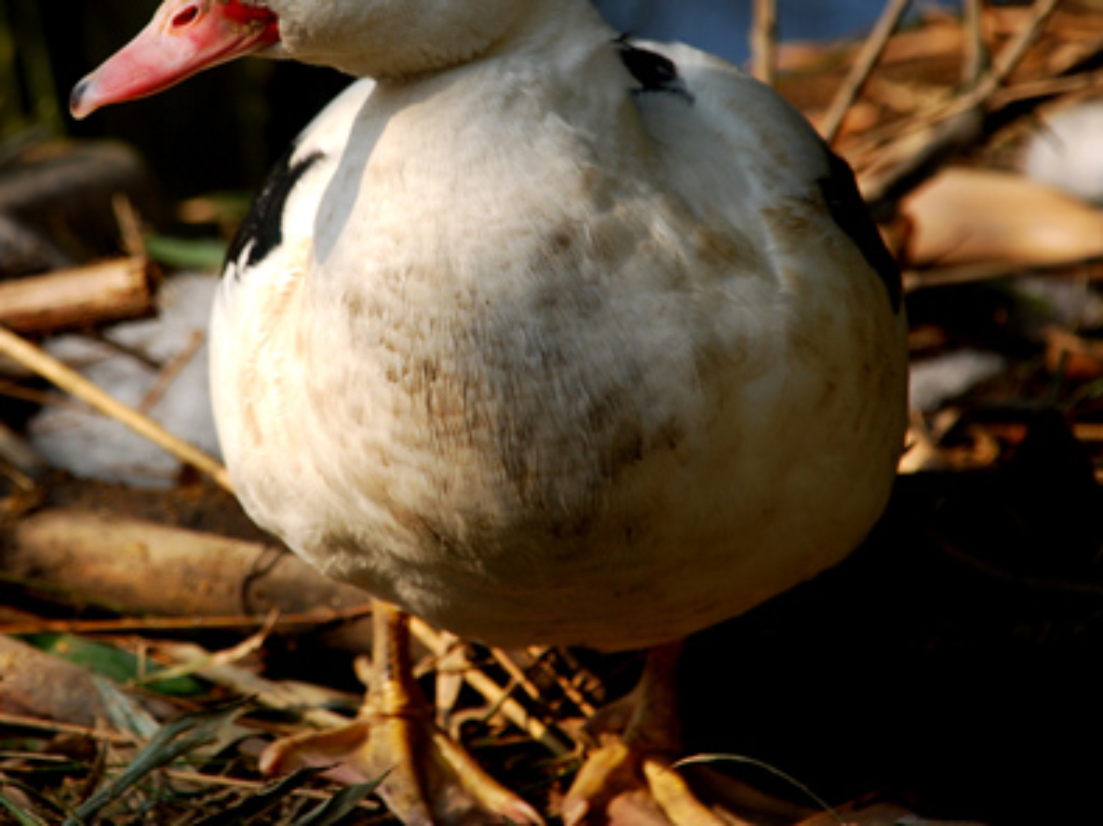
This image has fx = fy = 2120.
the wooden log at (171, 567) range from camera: 74.2 cm.
